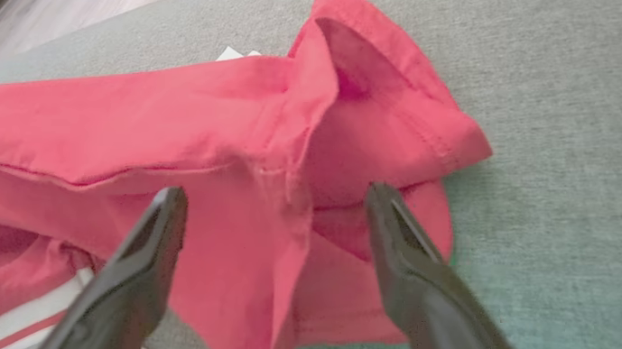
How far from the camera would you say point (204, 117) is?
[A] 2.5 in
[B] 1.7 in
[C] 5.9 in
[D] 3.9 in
C
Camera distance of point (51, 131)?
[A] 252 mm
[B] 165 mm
B
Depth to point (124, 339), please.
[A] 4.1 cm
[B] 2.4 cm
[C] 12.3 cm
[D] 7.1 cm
D
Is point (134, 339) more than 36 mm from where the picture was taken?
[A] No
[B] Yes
B
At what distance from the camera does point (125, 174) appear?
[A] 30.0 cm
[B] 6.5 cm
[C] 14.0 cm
C
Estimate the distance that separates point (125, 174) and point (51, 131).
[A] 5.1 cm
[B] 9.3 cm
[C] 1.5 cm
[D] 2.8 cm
A
